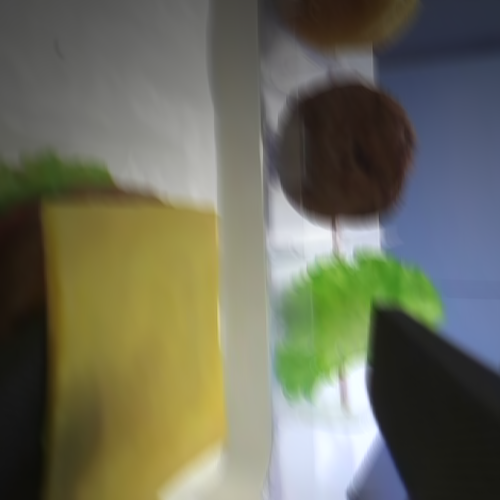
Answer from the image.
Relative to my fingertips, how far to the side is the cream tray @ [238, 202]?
Right 0.3 inches
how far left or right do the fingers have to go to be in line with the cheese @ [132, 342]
Left 1.0 inches
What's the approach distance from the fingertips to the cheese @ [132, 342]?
0.5 inches
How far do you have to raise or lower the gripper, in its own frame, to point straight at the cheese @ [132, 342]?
Down 0.4 inches
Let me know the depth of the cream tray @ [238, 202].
11.0 inches
